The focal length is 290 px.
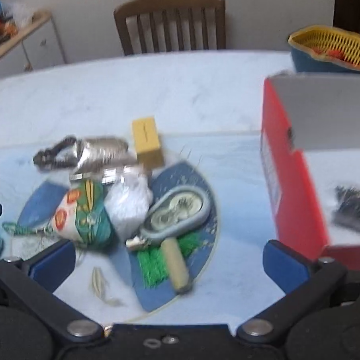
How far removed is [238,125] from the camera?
0.422m

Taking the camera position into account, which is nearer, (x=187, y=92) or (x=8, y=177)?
(x=8, y=177)

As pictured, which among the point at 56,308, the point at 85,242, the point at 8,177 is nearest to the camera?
the point at 56,308

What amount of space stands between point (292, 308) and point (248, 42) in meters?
1.366

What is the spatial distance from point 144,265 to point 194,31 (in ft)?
3.724

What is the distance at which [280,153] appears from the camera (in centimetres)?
26.0

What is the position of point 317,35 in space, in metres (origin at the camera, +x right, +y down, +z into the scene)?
(0.279, -0.287, 0.500)

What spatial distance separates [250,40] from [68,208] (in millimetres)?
1219

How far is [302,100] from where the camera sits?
1.025ft

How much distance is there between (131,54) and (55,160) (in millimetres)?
950

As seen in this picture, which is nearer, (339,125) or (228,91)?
(339,125)

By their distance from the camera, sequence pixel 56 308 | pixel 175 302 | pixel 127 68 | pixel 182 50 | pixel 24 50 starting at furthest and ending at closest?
pixel 182 50 > pixel 24 50 > pixel 127 68 > pixel 175 302 > pixel 56 308

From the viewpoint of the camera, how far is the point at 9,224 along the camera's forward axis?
335 millimetres

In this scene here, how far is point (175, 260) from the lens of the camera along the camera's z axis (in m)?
0.260

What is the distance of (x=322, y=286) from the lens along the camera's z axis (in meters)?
0.073

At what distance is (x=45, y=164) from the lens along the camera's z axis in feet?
1.288

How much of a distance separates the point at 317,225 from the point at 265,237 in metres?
0.123

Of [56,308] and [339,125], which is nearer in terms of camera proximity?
[56,308]

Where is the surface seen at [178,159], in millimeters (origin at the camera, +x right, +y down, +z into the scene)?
(-1, -27, 385)

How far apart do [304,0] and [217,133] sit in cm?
108.7

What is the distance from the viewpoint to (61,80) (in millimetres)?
611

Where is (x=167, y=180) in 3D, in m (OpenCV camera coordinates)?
(-0.016, 0.001, 0.361)

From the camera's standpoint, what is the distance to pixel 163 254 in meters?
0.271
